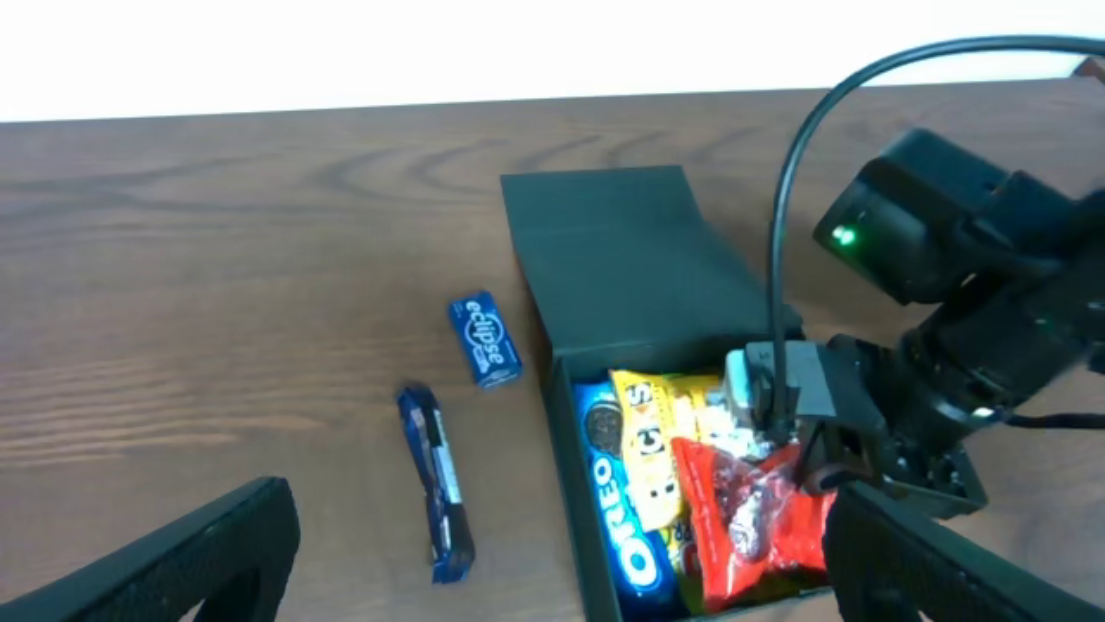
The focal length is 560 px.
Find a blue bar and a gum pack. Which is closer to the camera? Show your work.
Blue bar: pixel (434, 503), depth ≈ 38.7 cm
Gum pack: pixel (487, 337), depth ≈ 45.8 cm
Compare the depths: 38.7 < 45.8
Closer: blue bar
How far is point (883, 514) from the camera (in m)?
0.080
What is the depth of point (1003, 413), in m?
0.271
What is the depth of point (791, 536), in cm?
37.3
